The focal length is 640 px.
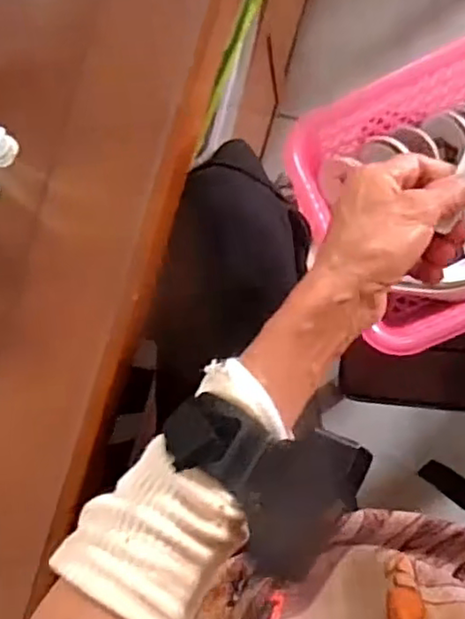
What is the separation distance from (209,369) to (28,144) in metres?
0.21

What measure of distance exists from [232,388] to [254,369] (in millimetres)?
15

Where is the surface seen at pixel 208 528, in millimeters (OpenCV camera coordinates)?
(-11, 103, 289)

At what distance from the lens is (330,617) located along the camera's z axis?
346mm

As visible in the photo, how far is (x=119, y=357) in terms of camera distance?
0.40 metres

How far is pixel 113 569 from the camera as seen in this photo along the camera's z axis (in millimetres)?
272

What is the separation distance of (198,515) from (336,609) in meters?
0.12

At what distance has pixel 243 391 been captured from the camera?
308mm

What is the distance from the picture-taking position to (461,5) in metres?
0.90

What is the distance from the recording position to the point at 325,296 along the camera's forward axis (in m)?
0.32

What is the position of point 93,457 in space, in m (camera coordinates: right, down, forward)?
(-0.089, 0.096, 0.398)

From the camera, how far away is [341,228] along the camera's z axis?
1.119 feet

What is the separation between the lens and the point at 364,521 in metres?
0.43

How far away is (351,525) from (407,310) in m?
0.23

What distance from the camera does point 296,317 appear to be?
12.68 inches

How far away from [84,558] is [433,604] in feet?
0.68

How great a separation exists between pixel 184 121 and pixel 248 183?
2.31 inches

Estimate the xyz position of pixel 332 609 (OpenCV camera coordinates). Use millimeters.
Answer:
(56, 172, 351)
